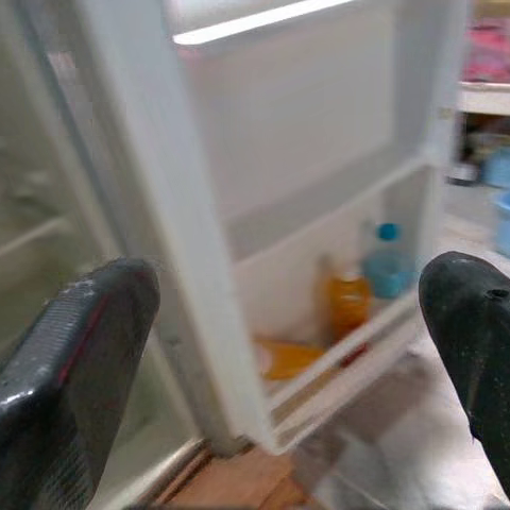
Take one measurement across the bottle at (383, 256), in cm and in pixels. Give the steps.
Physical size ≈ 10.1 cm
Edges: (374, 232), (398, 294)
Size in pixels = √((398 - 374)² + (294 - 232)²) = 66 px
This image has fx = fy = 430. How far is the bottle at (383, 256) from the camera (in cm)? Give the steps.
Distance = focal length · physical size / size in pixels = 430 · 10.1 / 66 = 65.8 cm
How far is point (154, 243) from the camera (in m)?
0.39
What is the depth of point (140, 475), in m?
0.61
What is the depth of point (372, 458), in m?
0.82
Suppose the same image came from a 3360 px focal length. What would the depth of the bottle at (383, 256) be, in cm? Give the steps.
Distance = focal length · physical size / size in pixels = 3360 · 10.1 / 66 = 514.2 cm
